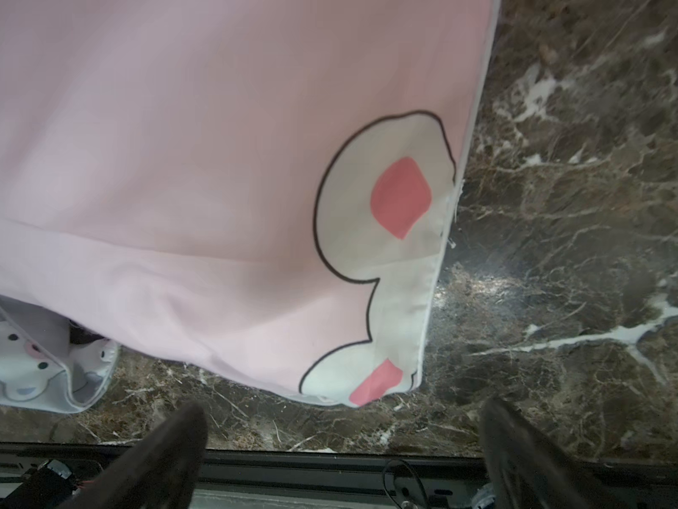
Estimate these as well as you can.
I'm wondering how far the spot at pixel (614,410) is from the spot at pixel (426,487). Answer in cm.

17.3

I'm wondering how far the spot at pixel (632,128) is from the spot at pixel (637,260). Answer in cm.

7.7

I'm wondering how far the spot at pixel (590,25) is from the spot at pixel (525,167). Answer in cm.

7.3

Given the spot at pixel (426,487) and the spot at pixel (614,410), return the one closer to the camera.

spot at pixel (614,410)

